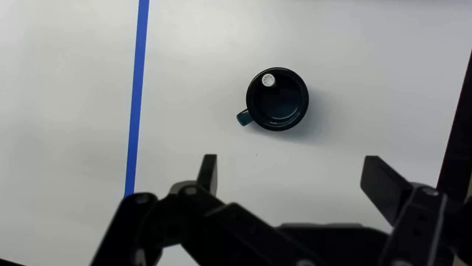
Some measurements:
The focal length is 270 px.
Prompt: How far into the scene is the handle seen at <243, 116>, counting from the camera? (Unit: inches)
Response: 18.6 in.

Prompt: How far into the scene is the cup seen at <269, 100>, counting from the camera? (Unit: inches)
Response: 20.5 in.

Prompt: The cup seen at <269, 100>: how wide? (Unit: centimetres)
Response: 10.1 cm.

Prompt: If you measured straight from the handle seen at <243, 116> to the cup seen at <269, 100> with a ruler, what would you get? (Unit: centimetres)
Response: 8.0 cm.

